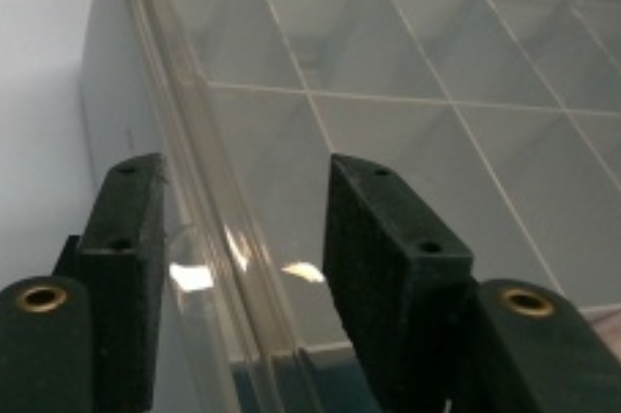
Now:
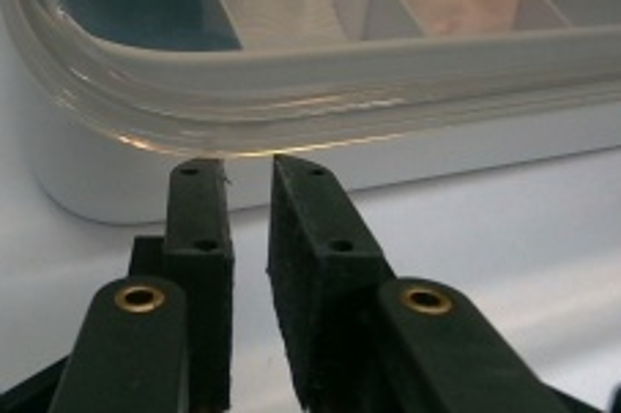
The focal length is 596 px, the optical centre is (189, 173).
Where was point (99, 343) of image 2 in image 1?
on the gripper
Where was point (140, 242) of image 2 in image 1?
on the gripper
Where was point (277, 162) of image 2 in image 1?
on the gripper
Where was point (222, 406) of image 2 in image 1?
on the gripper
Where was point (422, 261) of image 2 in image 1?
out of view
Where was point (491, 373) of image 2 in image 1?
on the gripper
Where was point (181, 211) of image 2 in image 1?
on the gripper
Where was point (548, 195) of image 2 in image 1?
out of view
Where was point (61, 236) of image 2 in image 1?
out of view
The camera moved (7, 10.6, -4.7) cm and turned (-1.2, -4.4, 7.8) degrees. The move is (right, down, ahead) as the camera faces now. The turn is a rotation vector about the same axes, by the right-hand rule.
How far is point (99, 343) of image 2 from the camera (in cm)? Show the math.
Same point in image 1: it moves with the camera, so can't triangulate
Depth ≈ 6.3 cm
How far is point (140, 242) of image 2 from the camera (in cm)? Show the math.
Same point in image 1: it moves with the camera, so can't triangulate
Depth ≈ 9.0 cm
